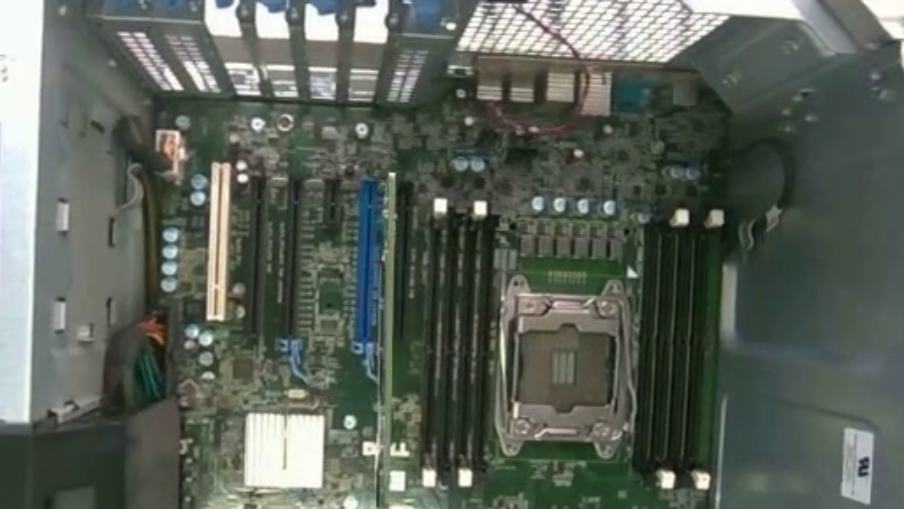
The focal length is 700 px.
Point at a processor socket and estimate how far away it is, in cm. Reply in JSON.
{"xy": [565, 388], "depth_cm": 39.5}
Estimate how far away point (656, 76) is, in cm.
37.0
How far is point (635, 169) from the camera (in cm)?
39.6
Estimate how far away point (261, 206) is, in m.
0.38
